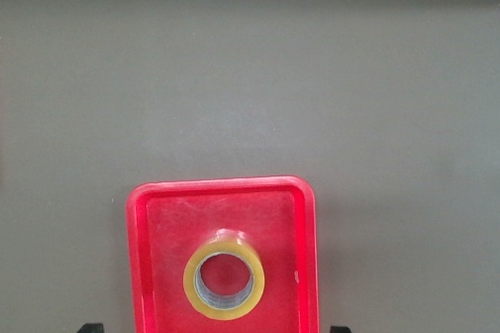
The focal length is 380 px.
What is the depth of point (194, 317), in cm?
58.2
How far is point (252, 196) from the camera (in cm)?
56.7
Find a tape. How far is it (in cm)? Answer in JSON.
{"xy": [214, 305], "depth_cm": 53.7}
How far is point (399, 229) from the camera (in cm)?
57.5
